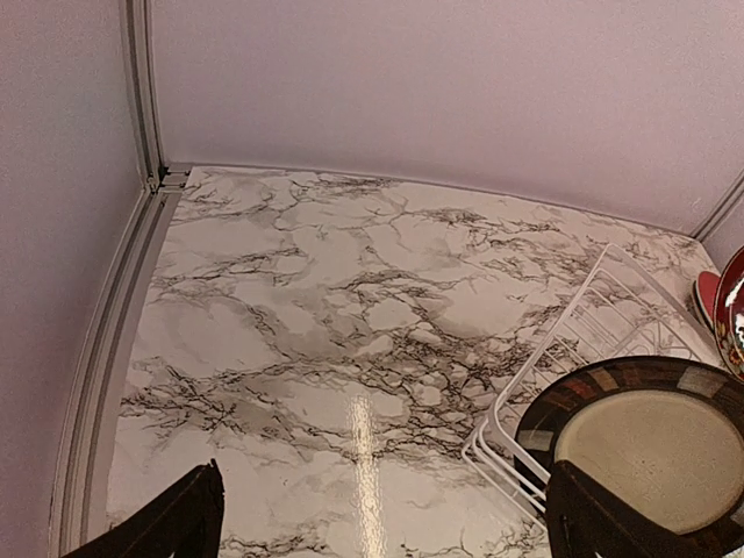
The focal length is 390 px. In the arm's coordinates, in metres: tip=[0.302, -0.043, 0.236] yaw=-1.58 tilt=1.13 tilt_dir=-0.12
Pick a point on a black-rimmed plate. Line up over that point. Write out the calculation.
Black-rimmed plate: at (651, 442)
Going straight down, the gripper lands at: (320, 533)
Offset right in the picture ≈ 0.212 m
Offset up in the picture ≈ 0.033 m
Picture right, in the arm's axes = (cos(yaw), sin(yaw)) = (cos(-1.58), sin(-1.58)) = (-0.009, -1.000)
Picture up, in the arm's axes = (-sin(yaw), cos(yaw)) = (1.000, -0.009)
Move = offset right · picture right + offset up · picture up = 0.212 · (-0.009, -1.000) + 0.033 · (1.000, -0.009) = (0.031, -0.212) m
New position = tip + move = (0.302, -0.043) + (0.031, -0.212) = (0.333, -0.255) m
Length of the move = √(0.031² + (-0.212)²) = 0.214 m
Lined up before the move (within 0.02 m)? 0.214 ≥ 0.02, so no
